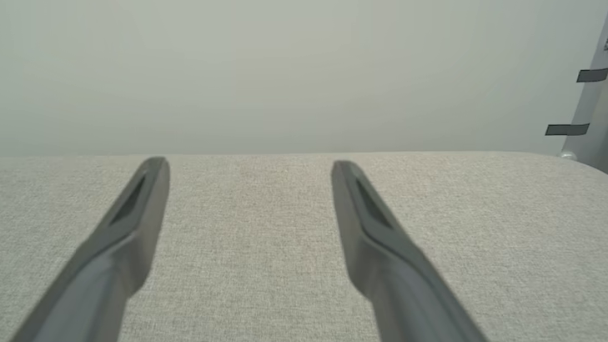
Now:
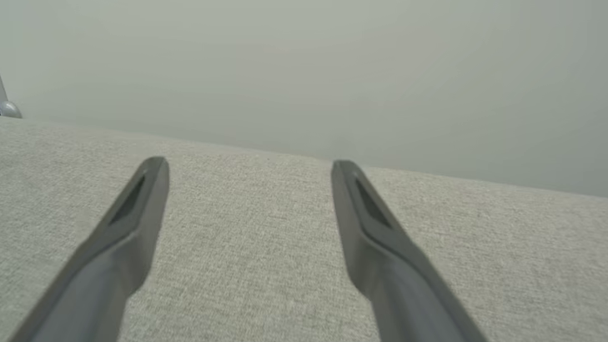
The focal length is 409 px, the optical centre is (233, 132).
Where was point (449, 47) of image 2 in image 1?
[283, 68]
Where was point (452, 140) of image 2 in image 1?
[298, 130]
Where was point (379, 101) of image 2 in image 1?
[246, 109]
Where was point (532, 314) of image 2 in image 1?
[290, 210]
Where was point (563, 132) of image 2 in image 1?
[364, 115]
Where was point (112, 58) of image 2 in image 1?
[36, 99]
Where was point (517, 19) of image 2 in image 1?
[320, 46]
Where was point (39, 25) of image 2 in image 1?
out of view
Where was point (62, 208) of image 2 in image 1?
[35, 205]
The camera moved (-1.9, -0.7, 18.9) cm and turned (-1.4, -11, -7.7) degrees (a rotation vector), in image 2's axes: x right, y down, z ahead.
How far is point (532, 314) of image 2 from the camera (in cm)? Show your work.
In image 1: (290, 210)
Lens distortion: too large to triangulate
Depth ≈ 17.8 cm
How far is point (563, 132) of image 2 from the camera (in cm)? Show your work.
In image 1: (364, 115)
Lens distortion: too large to triangulate
Depth ≈ 45.1 cm
